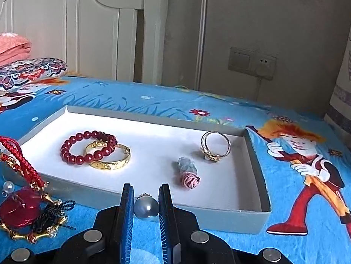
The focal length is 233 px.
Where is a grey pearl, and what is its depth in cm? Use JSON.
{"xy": [146, 206], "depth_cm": 11.3}
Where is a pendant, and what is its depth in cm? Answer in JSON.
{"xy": [18, 209], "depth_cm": 18.4}
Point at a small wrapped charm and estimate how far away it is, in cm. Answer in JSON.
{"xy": [187, 174], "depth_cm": 25.0}
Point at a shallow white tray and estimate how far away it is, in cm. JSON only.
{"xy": [257, 183], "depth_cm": 23.6}
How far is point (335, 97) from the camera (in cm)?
48.1
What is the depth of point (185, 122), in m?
0.34
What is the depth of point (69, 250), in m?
0.06
